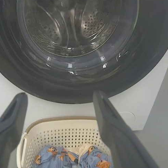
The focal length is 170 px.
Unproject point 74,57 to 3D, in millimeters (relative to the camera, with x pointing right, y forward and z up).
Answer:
(-27, 512, 80)

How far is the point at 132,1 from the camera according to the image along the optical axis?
41.5cm

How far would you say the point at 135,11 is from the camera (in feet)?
1.401

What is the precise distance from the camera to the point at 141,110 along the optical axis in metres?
0.650

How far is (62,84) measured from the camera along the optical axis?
48.3cm

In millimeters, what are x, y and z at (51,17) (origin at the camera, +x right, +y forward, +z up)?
(-86, 440, 180)

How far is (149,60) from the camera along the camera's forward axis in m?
0.469

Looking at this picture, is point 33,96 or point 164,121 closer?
point 33,96

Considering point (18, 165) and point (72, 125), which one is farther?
point (72, 125)

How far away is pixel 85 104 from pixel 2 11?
377 millimetres

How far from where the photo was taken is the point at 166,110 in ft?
2.814

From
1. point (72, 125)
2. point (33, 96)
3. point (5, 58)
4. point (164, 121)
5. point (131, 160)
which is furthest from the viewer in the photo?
point (164, 121)

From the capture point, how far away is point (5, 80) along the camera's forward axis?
47.1 centimetres

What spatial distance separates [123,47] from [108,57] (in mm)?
53

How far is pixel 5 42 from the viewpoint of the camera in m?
0.388

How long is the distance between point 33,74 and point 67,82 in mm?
100

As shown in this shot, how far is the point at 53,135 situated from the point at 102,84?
25.6 centimetres

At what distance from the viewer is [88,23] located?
0.473 meters

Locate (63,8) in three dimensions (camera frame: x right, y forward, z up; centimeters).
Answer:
(-5.4, 43.4, 20.1)

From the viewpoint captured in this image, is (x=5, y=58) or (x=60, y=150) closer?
(x=5, y=58)

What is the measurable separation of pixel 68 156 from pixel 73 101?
201mm

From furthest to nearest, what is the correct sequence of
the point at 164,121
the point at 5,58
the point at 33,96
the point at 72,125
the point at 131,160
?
1. the point at 164,121
2. the point at 72,125
3. the point at 33,96
4. the point at 5,58
5. the point at 131,160

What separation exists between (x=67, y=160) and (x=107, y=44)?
0.386 metres
